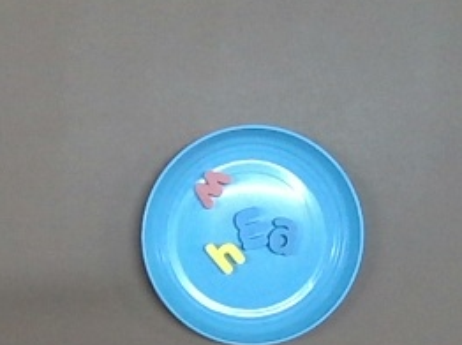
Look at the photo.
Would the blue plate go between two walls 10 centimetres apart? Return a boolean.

false

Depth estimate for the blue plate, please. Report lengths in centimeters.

Relative to the camera, the blue plate sits at a depth of 62.6 centimetres.

